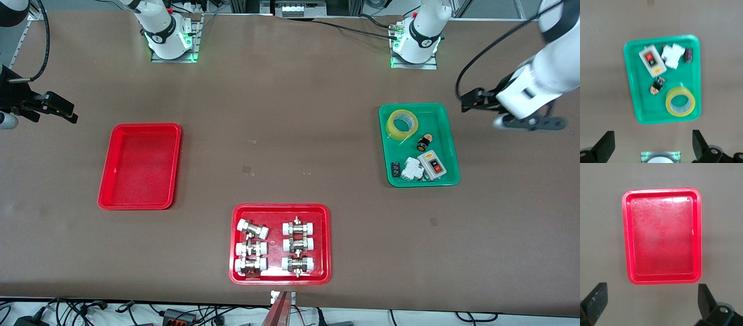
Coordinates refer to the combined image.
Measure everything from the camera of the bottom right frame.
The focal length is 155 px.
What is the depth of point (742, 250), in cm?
55.9
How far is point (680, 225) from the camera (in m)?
0.552
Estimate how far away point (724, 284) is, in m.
0.576
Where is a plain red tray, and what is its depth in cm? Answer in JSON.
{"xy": [626, 238], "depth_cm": 53.3}
